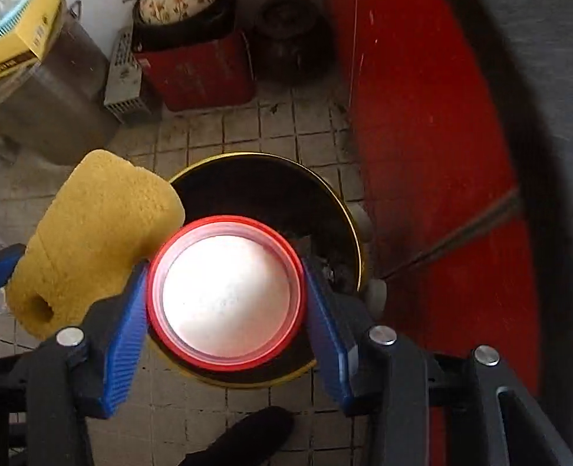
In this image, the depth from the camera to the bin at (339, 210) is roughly 38 centimeters.
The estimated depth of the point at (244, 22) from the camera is 88 centimeters.
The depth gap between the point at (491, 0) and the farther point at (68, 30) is 56 centimeters.
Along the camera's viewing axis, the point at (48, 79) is 63 centimeters out.
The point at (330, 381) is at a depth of 8 centimeters.
